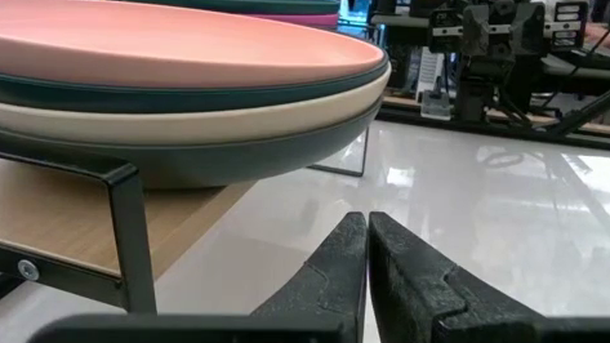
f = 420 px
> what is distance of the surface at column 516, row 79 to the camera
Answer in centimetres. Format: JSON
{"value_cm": 98.4}
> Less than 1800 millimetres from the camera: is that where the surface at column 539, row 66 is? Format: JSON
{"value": true}
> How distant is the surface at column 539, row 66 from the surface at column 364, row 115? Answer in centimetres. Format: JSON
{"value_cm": 100.4}
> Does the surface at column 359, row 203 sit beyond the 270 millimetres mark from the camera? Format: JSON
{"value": true}
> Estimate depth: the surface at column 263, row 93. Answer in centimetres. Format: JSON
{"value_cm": 13.0}
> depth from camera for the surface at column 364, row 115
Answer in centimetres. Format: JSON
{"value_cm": 16.5}
